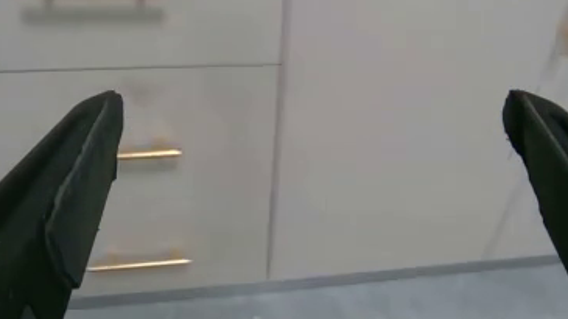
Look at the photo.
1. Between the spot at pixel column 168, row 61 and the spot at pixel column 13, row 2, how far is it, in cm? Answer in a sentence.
The distance of the spot at pixel column 13, row 2 from the spot at pixel column 168, row 61 is about 17 centimetres.
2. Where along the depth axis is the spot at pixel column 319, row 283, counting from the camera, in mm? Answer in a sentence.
The camera sees the spot at pixel column 319, row 283 at a depth of 1005 millimetres.
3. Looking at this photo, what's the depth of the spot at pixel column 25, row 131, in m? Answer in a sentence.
The z-distance from the camera to the spot at pixel column 25, row 131 is 0.62 metres.
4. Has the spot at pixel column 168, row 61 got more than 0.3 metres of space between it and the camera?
yes
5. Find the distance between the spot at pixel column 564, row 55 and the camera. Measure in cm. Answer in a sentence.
The range from the camera to the spot at pixel column 564, row 55 is 68 centimetres.
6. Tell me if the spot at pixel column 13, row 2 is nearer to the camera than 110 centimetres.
yes
